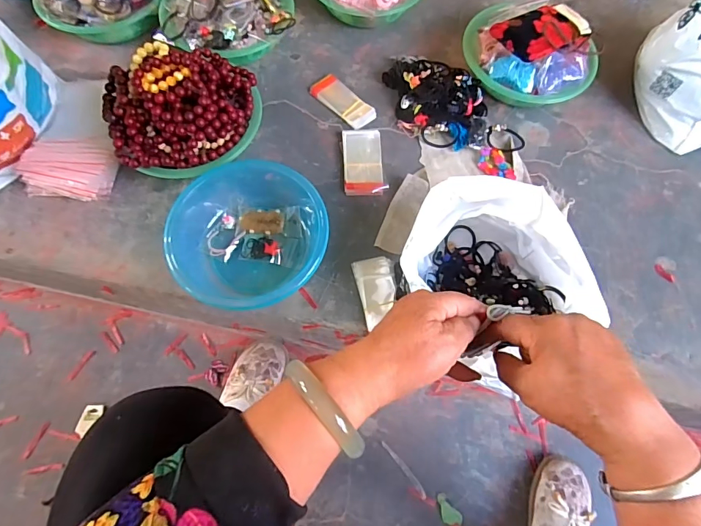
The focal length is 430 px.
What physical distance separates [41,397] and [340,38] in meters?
0.864

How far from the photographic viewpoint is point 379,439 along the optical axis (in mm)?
756

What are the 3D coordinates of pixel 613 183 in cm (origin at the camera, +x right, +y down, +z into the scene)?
(46.7, -14.2, 73.1)

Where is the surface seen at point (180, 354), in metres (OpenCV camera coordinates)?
(-0.310, 0.166, 0.805)

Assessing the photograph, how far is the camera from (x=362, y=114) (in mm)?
756

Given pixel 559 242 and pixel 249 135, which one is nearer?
pixel 559 242

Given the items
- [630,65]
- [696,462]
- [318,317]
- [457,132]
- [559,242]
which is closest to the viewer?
[696,462]

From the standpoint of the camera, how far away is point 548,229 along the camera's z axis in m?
0.542

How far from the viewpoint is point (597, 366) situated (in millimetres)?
272

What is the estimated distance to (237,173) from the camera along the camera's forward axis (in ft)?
2.307

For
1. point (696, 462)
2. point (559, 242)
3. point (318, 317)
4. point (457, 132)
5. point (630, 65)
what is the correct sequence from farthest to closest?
point (630, 65) → point (457, 132) → point (318, 317) → point (559, 242) → point (696, 462)

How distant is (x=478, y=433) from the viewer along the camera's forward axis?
2.503ft

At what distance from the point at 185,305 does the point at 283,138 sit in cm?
32.7

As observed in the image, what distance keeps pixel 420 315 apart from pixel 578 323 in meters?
0.107

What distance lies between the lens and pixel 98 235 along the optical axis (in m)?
0.685

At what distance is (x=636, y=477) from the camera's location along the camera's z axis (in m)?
0.250

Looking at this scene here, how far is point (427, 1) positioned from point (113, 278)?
81.7 cm

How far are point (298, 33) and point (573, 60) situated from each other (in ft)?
1.697

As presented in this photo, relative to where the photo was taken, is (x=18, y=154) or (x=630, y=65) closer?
(x=18, y=154)

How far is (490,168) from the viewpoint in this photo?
72.3cm

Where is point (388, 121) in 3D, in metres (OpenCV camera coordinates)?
(0.072, -0.261, 0.762)

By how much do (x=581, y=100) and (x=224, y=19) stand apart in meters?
0.686

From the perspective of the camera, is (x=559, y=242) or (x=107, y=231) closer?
(x=559, y=242)
